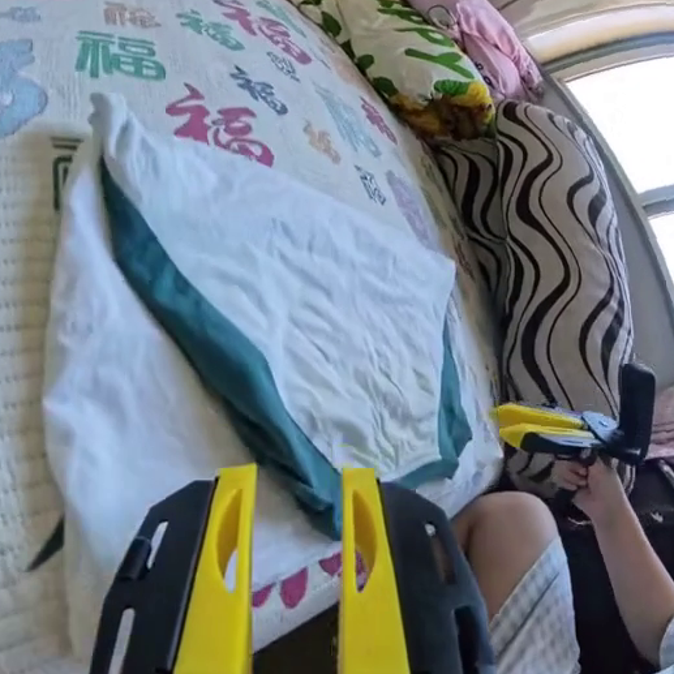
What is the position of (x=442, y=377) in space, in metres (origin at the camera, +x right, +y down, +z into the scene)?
(0.165, 0.057, 0.566)

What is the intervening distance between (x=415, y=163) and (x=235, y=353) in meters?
0.954

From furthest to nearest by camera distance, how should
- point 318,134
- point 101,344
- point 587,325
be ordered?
point 587,325 → point 318,134 → point 101,344

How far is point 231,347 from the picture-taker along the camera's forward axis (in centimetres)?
26.2

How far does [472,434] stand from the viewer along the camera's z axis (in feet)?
1.924

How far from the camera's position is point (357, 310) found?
440 millimetres

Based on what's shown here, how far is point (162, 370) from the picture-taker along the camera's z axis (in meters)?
0.233

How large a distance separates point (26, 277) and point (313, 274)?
0.899ft

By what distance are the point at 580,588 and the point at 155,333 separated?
2.548ft

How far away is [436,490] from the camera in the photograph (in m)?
0.446

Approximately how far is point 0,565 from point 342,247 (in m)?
0.460

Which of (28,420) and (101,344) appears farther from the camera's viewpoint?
(101,344)

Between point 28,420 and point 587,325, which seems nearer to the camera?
point 28,420

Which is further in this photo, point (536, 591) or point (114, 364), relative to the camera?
point (536, 591)

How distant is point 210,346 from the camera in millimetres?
254

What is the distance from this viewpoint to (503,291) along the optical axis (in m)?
1.129

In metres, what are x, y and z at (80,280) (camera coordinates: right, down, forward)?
(-0.166, -0.049, 0.212)

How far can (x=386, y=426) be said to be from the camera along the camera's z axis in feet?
1.315

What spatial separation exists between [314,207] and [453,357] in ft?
1.110

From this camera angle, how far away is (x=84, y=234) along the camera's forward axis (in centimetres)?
22.5

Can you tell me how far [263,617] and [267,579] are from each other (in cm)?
3.1

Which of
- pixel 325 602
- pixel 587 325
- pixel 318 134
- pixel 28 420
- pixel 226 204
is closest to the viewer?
pixel 28 420

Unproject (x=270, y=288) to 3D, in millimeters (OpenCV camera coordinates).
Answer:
(-60, -46, 344)
